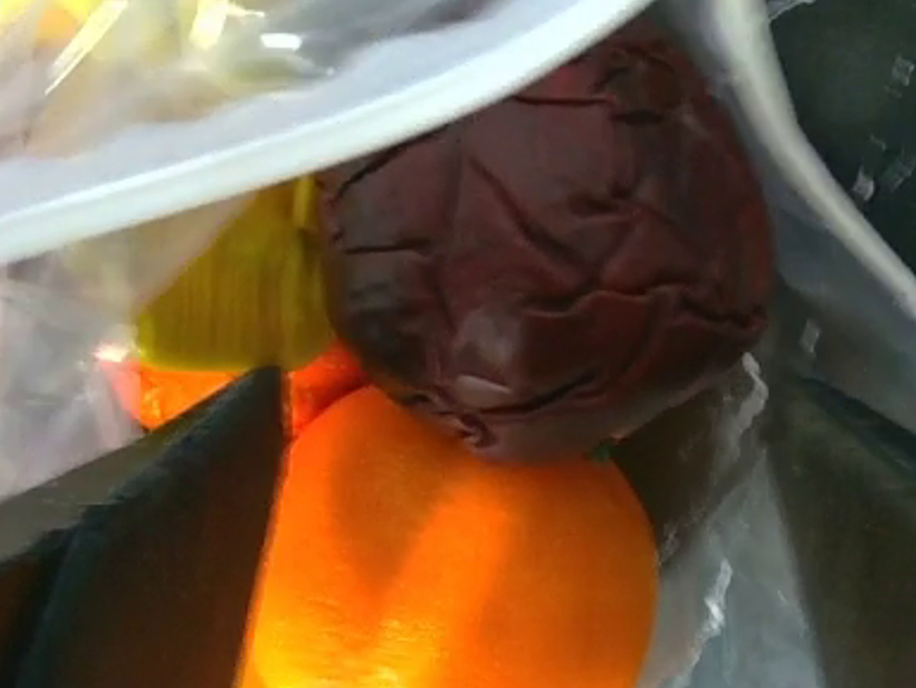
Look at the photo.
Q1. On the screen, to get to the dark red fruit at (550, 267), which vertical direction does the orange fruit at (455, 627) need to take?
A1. Up

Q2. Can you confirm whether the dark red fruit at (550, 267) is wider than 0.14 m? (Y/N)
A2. N

